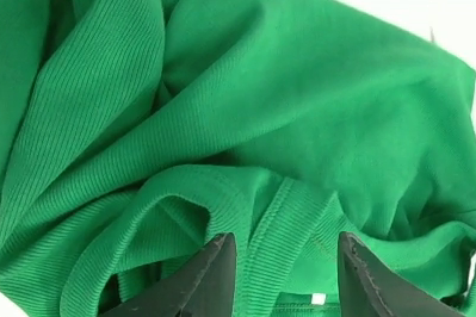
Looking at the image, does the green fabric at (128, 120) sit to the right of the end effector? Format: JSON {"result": false}
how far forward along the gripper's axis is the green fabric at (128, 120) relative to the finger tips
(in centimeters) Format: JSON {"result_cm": 5.7}
